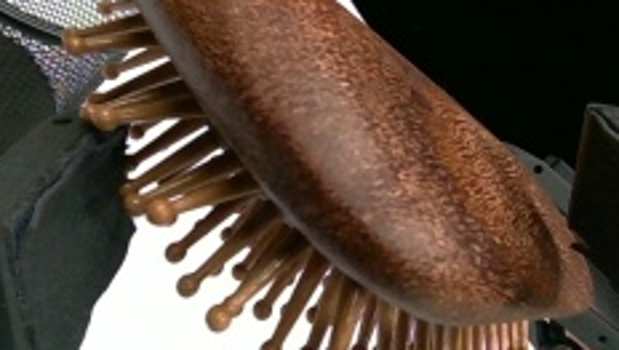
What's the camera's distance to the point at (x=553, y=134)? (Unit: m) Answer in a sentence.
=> The point at (x=553, y=134) has a depth from the camera of 1.178 m.
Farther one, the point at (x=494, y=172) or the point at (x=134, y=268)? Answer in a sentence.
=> Of the point at (x=494, y=172) and the point at (x=134, y=268), the camera is farther from the point at (x=134, y=268).
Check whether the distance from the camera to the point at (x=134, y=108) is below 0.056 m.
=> No.
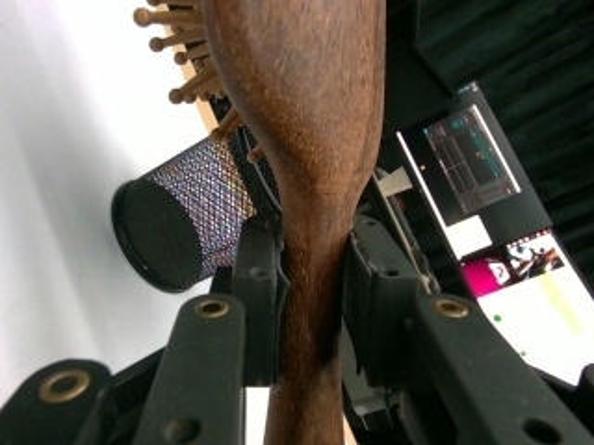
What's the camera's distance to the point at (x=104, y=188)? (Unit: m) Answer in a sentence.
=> The point at (x=104, y=188) has a depth from the camera of 0.243 m.
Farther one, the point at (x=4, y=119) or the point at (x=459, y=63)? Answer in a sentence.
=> Of the point at (x=4, y=119) and the point at (x=459, y=63), the camera is farther from the point at (x=459, y=63).
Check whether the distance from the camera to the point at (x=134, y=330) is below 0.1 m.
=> No.
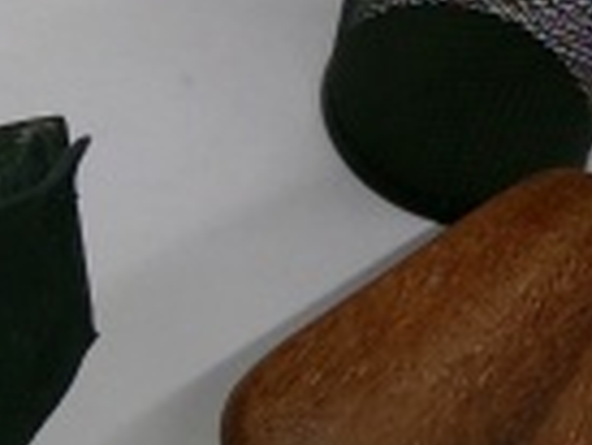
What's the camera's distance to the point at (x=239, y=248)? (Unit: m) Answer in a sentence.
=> The point at (x=239, y=248) has a depth from the camera of 0.252 m.
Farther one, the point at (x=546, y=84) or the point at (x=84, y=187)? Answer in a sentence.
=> Of the point at (x=546, y=84) and the point at (x=84, y=187), the camera is farther from the point at (x=84, y=187).
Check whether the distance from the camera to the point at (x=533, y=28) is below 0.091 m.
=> No.
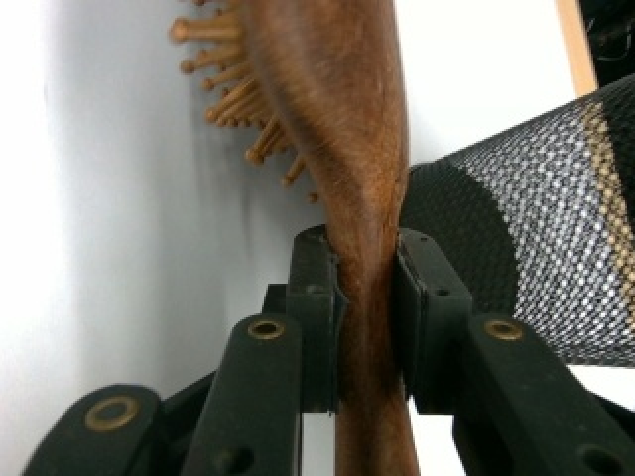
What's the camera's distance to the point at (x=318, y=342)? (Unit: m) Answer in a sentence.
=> The point at (x=318, y=342) has a depth from the camera of 0.070 m.
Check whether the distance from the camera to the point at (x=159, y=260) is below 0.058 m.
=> No.
